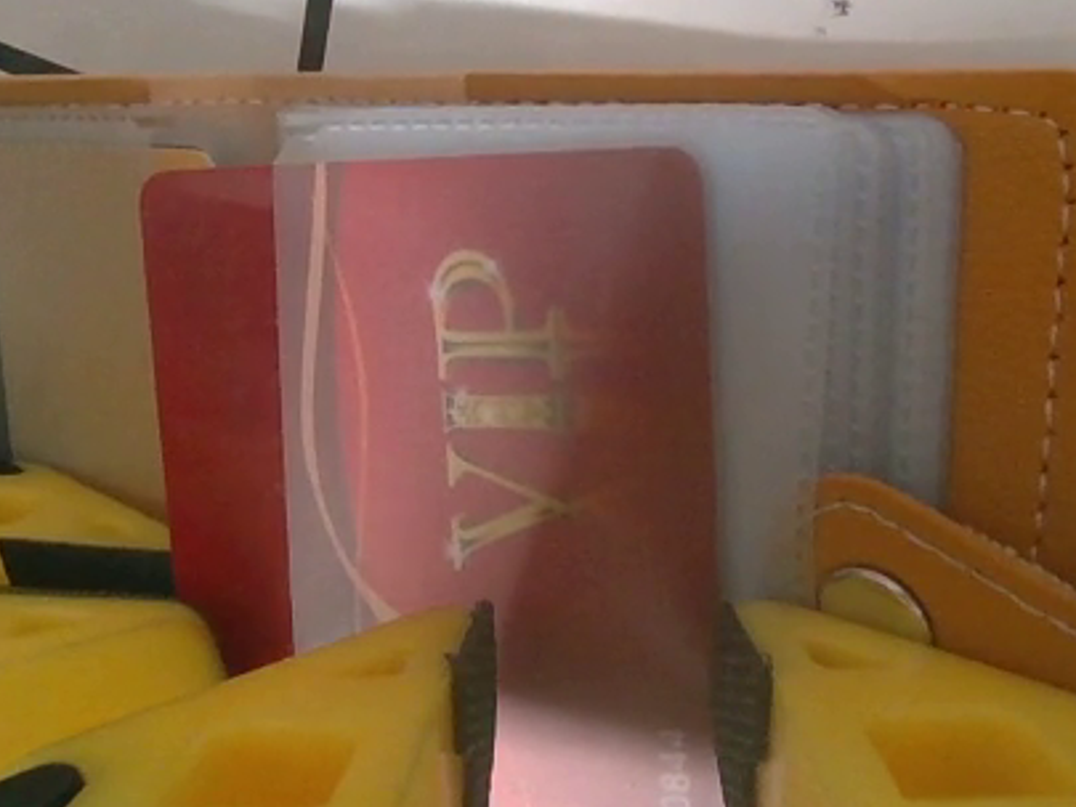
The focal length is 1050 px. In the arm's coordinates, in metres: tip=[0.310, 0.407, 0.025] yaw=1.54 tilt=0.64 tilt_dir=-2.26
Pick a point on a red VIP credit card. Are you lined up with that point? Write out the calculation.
Red VIP credit card: pixel (213, 420)
Where the gripper would land if lowered vertically: (618, 653)
Error right in the image ≈ -0.042 m
Error up in the image ≈ 0.019 m
Image right, in the arm's axes = (cos(yaw), sin(yaw)) = (cos(1.54), sin(1.54)) = (0.031, 1.000)
Image up, in the arm's axes = (-sin(yaw), cos(yaw)) = (-1.000, 0.031)
Move = error right × image right + error up × image up = -0.042 × (0.031, 1.000) + 0.019 × (-1.000, 0.031) = (-0.020, -0.041) m
Target = tip + move = (0.310, 0.407) + (-0.020, -0.041) = (0.290, 0.366) m
Length of the move = √((-0.020)² + (-0.041)²) = 0.046 m
Lined up (within 0.02 m)? 0.046 ≥ 0.02, so no
